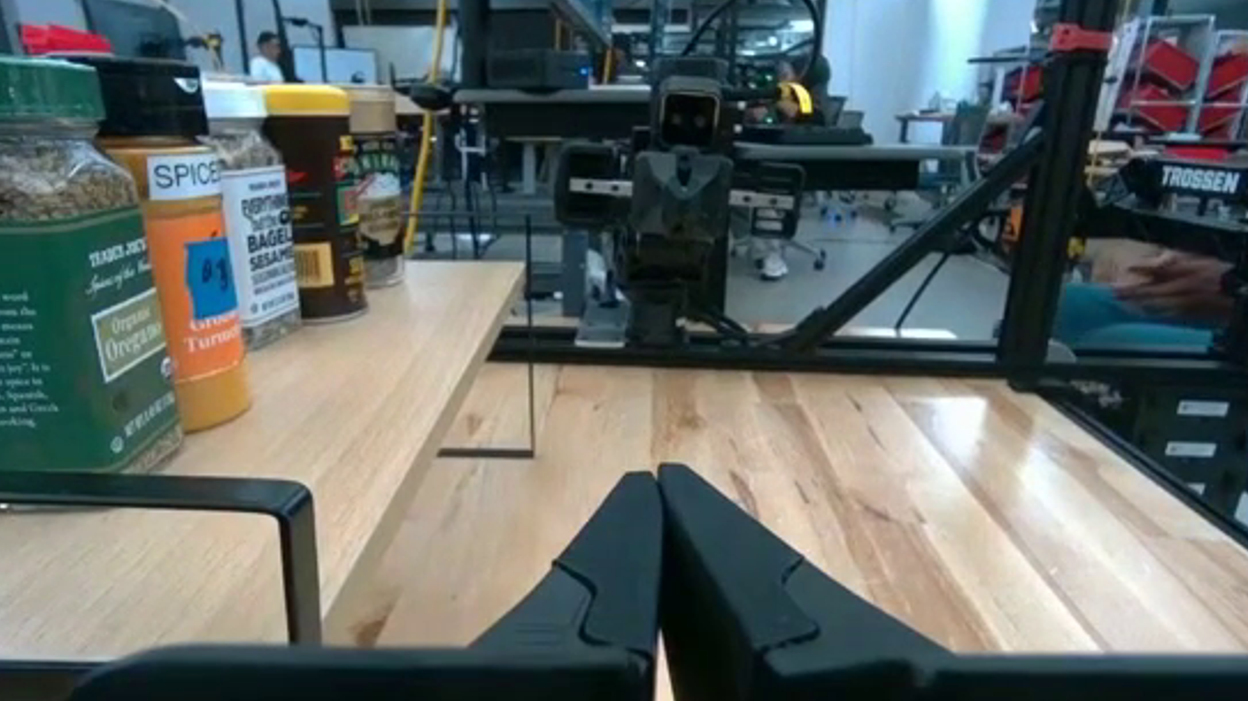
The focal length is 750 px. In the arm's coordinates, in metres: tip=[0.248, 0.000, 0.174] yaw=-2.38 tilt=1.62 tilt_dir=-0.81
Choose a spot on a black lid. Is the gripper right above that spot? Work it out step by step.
Black lid: pixel (152, 88)
Where the gripper would land: below the image
Offset right in the image ≈ -0.134 m
Offset up in the image ≈ 0.120 m
Image right, in the arm's axes = (cos(yaw), sin(yaw)) = (cos(-2.38), sin(-2.38)) = (-0.724, -0.690)
Image up, in the arm's axes = (-sin(yaw), cos(yaw)) = (0.690, -0.724)
Move = offset right × image right + offset up × image up = -0.134 × (-0.724, -0.690) + 0.120 × (0.690, -0.724) = (0.180, 0.006) m
Goal = tip + move = (0.248, 0.000) + (0.180, 0.006) = (0.428, 0.006) m
Distance to move = √(0.180² + 0.006²) = 0.180 m
Lined up (within 0.02 m)? 0.180 ≥ 0.02, so no
